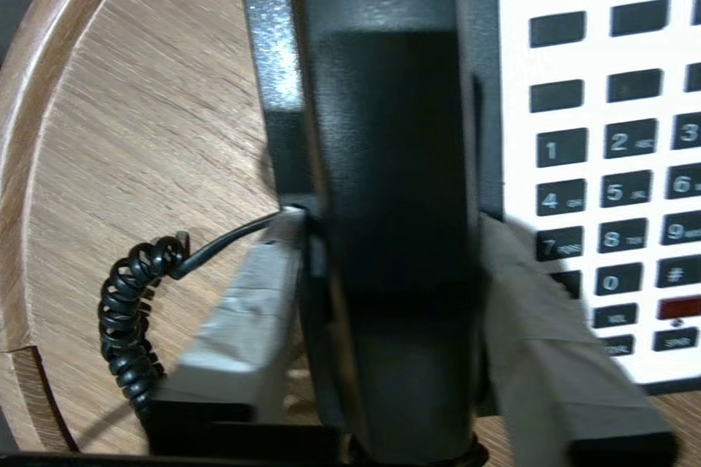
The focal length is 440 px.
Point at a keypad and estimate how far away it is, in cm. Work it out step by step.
Location: (623, 193)
Edge pixels: (601, 192), (650, 186)
Span in pixels = √((650 − 601)² + (192 − 186)²) = 49 px
Actual span ≈ 1.4 cm
Depth = focal length × actual span ÷ span in pixels = 440 × 1.4 ÷ 49 = 12.6 cm
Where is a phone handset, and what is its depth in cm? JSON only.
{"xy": [393, 220], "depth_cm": 11.1}
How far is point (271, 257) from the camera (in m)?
0.121
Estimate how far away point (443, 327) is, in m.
0.119
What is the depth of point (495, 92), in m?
0.125
